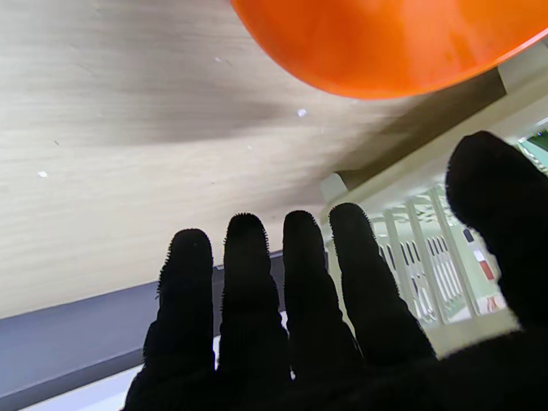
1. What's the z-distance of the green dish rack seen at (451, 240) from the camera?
roughly 20.7 cm
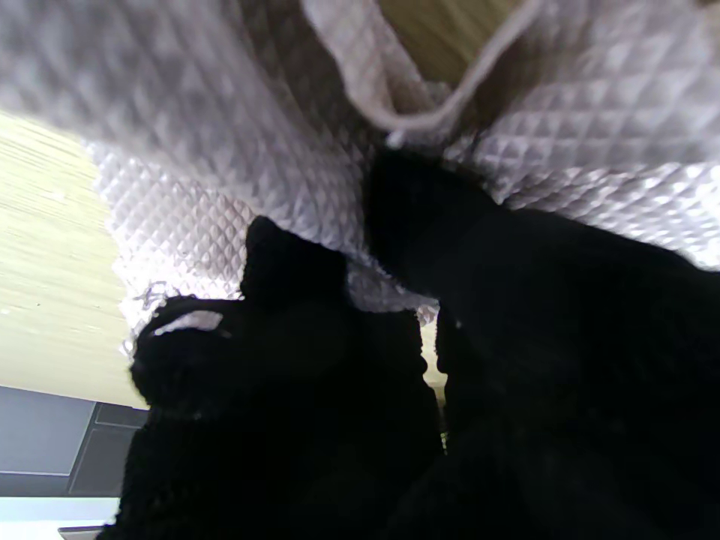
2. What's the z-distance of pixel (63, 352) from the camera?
roughly 25.9 cm
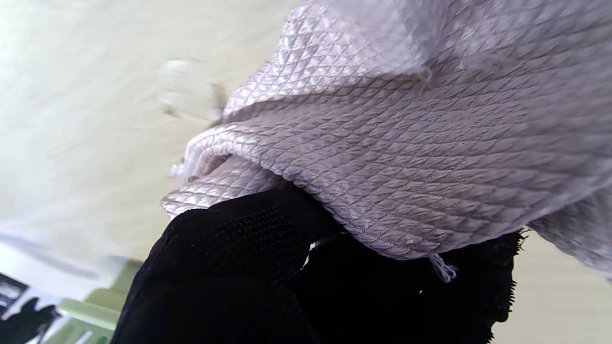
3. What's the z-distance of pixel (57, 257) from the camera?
roughly 38.9 cm
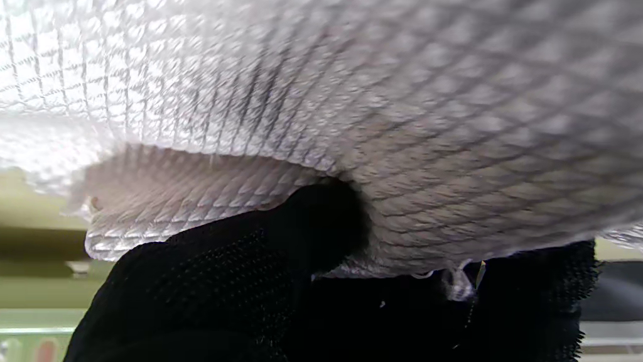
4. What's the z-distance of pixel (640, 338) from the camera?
roughly 57.2 cm
